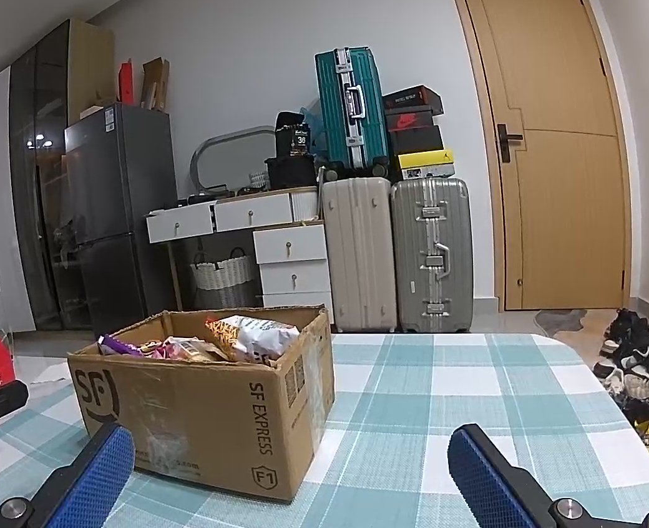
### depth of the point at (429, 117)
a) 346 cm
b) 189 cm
b

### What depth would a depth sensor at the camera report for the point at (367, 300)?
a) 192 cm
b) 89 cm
a

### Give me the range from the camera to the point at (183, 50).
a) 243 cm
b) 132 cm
a

